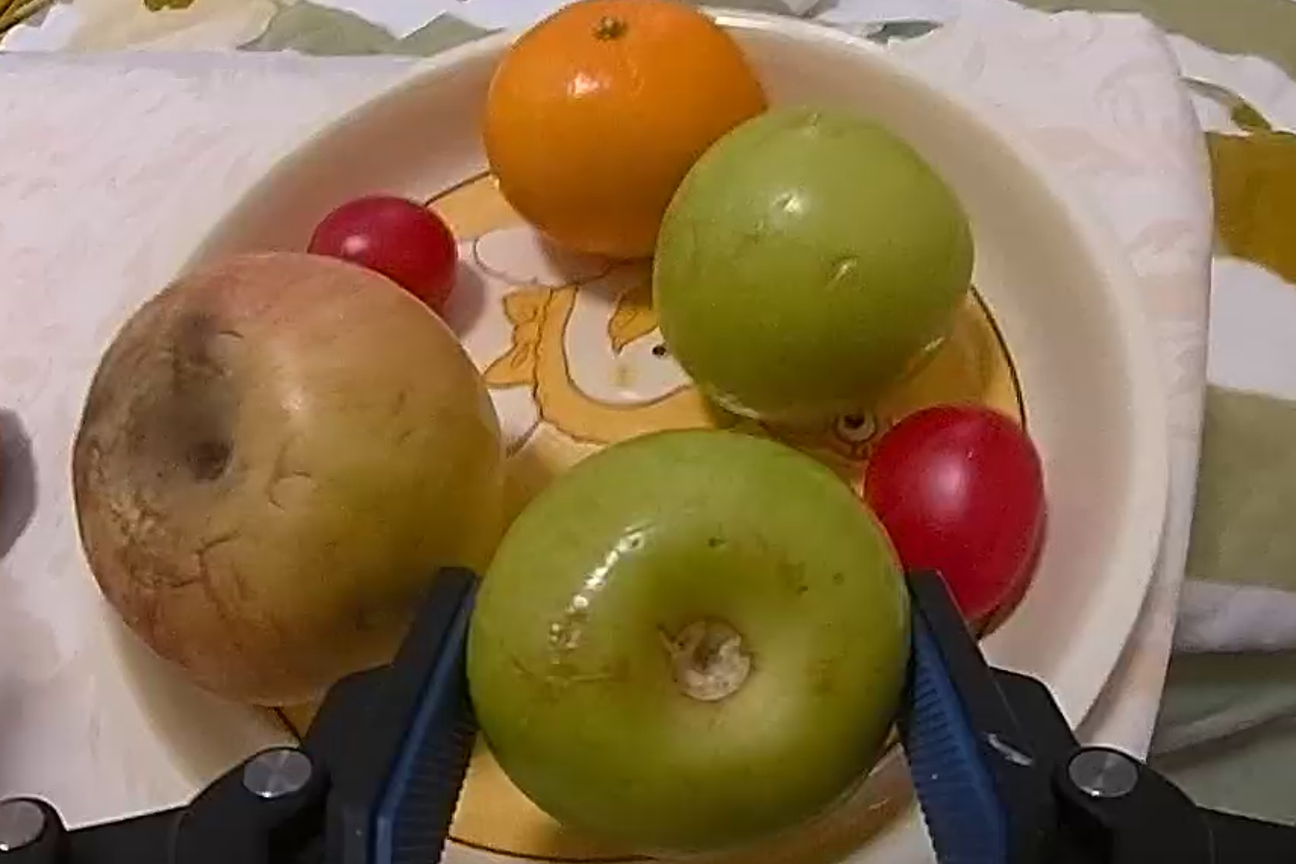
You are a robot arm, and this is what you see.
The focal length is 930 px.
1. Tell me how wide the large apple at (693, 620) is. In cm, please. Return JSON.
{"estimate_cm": 4.8}
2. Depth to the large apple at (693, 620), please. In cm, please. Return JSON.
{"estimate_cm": 9.3}
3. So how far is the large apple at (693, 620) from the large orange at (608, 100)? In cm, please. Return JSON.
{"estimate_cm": 11.0}
